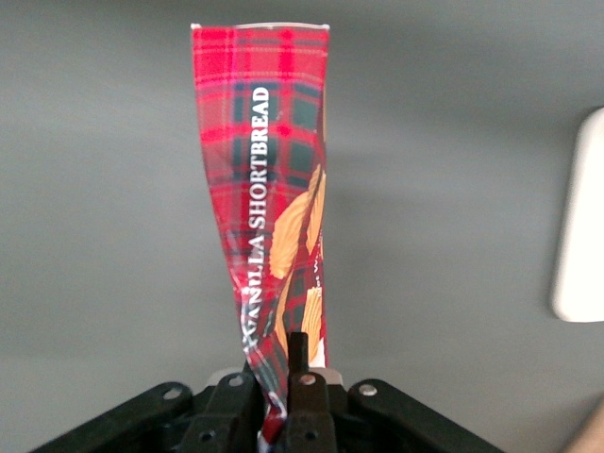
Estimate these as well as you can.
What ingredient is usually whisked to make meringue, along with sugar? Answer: Egg whites
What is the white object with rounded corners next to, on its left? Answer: It is next to the red tartan shortbread packet, with a stretch of grey surface between them.
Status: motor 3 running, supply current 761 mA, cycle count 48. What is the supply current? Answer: 761 mA
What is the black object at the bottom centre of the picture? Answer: It is a gripper with black fingers.
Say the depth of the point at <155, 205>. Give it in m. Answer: approx. 0.380 m
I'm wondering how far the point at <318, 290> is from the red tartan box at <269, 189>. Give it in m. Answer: approx. 0.068 m
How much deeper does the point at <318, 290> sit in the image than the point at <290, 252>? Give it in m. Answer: approx. 0.048 m
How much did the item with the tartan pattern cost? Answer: I can't tell its price from the photo.
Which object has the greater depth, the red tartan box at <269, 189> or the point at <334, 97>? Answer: the point at <334, 97>
